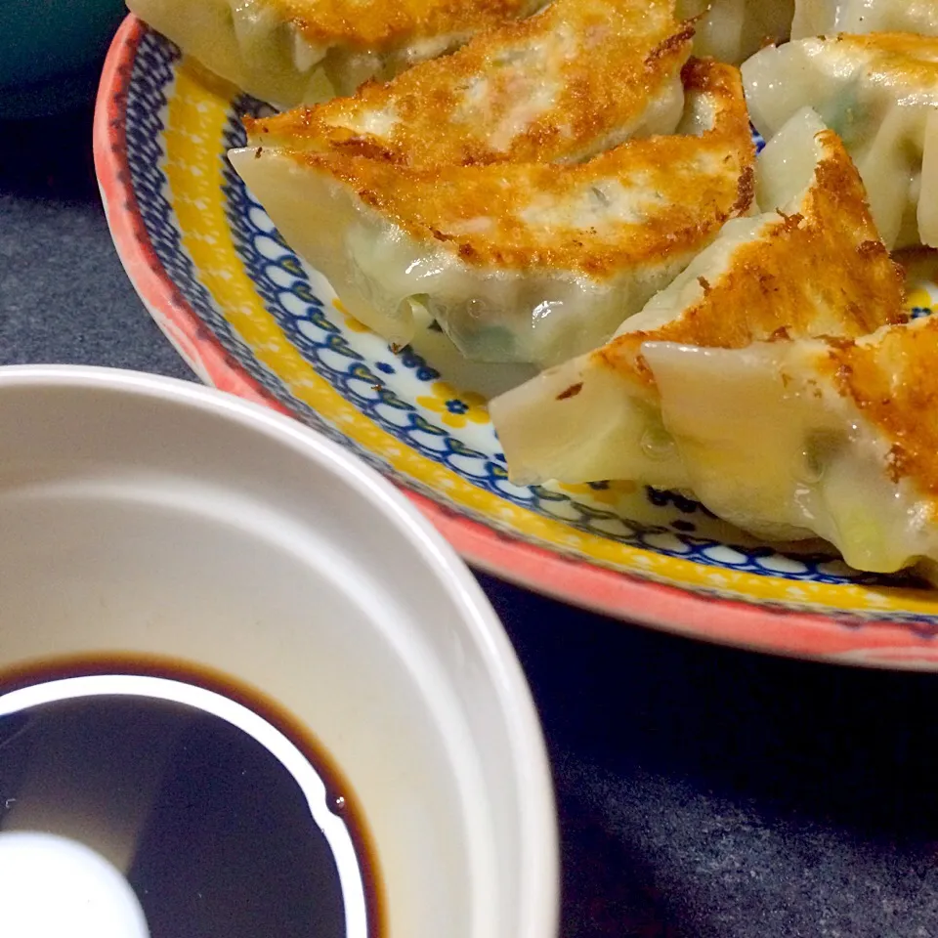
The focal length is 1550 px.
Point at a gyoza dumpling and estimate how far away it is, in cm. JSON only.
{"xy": [516, 228], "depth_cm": 24.7}
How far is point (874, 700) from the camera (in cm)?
22.6
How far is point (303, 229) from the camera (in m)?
0.26
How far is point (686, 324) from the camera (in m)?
0.23
